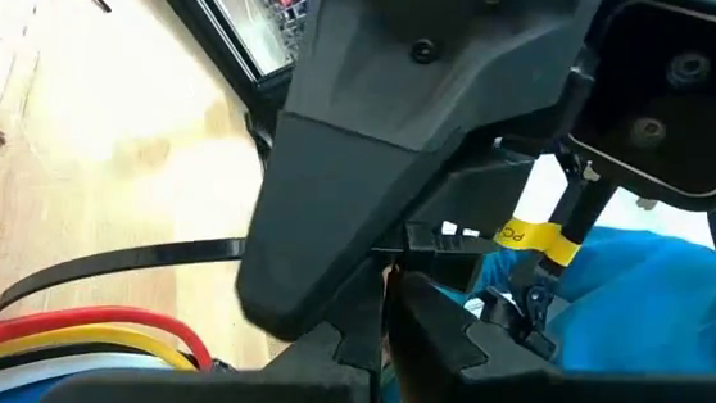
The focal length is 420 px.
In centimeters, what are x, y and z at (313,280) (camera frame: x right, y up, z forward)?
(-0.8, -1.4, 7.5)

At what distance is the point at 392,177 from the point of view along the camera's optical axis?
0.248 ft

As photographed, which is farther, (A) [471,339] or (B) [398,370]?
(B) [398,370]

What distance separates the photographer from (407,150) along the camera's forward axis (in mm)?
76

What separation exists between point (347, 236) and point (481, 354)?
30 millimetres

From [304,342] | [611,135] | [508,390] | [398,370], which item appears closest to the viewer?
[508,390]

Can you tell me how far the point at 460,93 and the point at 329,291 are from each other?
4.4 cm

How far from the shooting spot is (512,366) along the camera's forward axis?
0.057 metres

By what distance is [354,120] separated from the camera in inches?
3.12

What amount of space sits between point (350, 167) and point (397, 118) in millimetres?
13

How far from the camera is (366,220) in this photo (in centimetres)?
7.6

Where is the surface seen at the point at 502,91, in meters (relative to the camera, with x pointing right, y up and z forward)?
(0.027, 0.021, 0.081)

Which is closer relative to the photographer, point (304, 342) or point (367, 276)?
point (304, 342)

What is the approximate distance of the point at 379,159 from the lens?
77 mm

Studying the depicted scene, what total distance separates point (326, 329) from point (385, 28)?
58mm

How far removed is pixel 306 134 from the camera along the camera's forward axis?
0.260ft

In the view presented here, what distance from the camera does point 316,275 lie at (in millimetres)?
76
